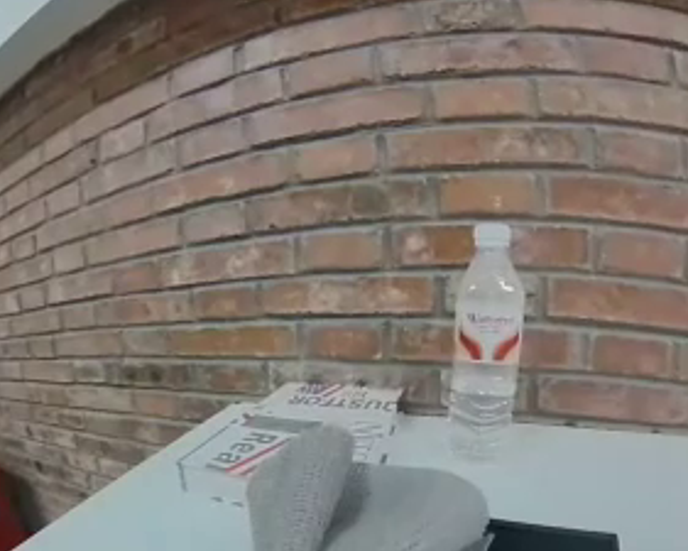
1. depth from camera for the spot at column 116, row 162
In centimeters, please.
~60.2 cm
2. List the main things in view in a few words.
Bottle, white boxes, white table, brick wall, grey gripper fingers, black object.
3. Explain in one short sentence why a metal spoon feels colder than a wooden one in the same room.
Metal conducts heat away from your hand faster than wood does.
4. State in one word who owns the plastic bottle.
Unknown
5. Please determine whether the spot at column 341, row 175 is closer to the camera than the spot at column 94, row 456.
yep
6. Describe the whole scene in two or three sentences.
A clear plastic bottle with a white cap stands on a white surface in front of a red brick wall. To its left are white boxes with printed lettering and red stripes. Rounded grey textured shapes and part of a flat black object appear at the bottom edge.
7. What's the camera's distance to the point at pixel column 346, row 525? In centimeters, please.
~8.8 cm
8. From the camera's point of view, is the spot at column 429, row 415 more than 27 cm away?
yep
